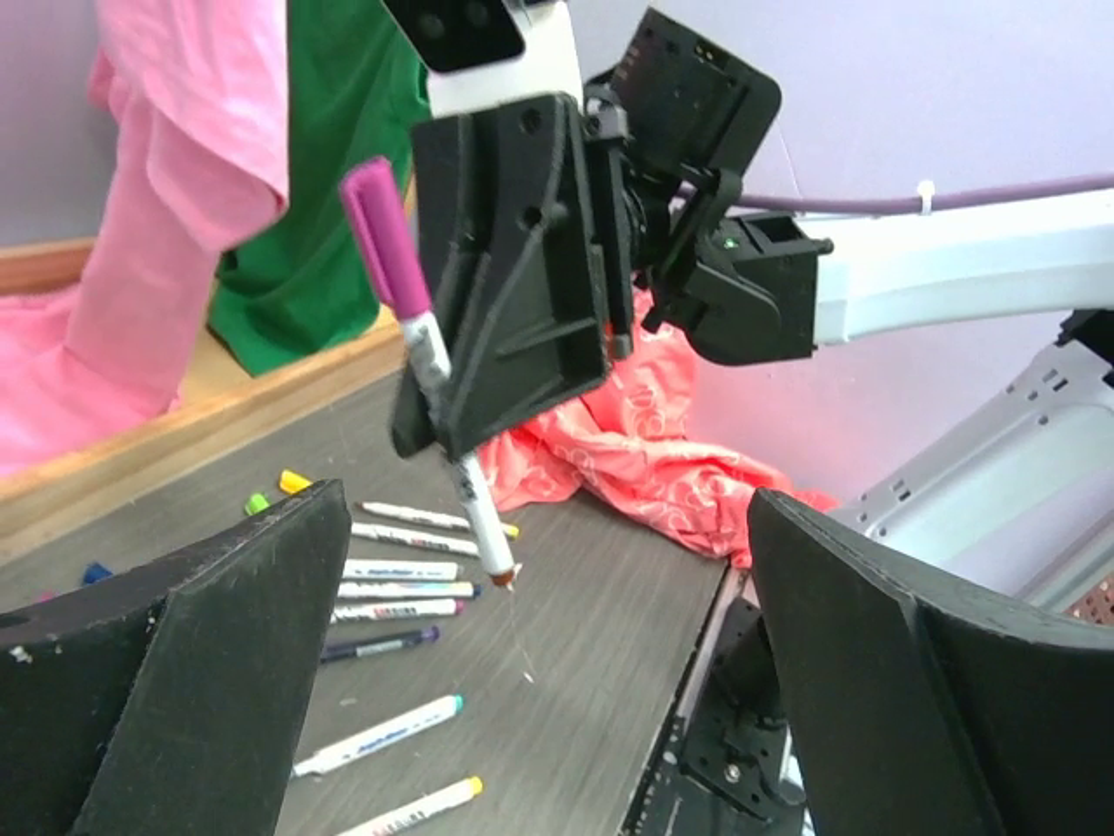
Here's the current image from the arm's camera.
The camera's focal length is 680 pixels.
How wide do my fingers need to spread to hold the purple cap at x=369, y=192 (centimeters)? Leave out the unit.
1.3
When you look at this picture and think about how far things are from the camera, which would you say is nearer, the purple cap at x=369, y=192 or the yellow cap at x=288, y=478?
purple cap
